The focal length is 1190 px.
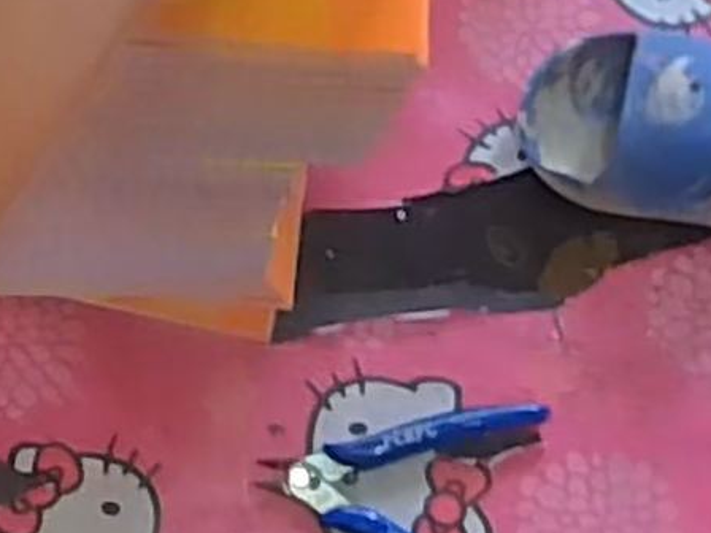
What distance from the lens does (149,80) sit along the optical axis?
0.292 m

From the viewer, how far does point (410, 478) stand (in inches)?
20.32

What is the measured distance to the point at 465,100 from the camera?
57.1 cm

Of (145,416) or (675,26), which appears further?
(675,26)

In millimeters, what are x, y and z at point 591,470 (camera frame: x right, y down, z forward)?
(99, 87, 528)

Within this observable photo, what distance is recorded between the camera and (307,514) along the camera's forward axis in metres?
0.507

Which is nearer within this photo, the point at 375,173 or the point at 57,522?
the point at 57,522

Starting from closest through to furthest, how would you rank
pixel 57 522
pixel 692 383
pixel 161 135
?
pixel 161 135, pixel 57 522, pixel 692 383

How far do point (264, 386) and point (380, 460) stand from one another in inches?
2.30

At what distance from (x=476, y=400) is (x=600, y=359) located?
0.059 metres

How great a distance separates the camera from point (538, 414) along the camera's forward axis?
527mm

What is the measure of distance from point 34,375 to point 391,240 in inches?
6.76

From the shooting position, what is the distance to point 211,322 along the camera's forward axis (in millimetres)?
524

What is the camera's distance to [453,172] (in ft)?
1.824

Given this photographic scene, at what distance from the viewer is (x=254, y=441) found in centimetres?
51.2

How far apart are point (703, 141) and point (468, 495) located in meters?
0.180

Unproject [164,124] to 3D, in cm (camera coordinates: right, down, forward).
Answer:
(-5.2, -3.9, 31.9)

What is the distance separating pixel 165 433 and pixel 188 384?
0.076 feet

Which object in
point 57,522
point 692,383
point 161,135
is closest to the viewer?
point 161,135

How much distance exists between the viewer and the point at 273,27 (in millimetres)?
281

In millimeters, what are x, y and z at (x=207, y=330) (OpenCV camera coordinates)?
(-65, 28, 523)

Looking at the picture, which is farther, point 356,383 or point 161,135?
point 356,383

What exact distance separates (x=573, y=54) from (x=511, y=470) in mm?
193
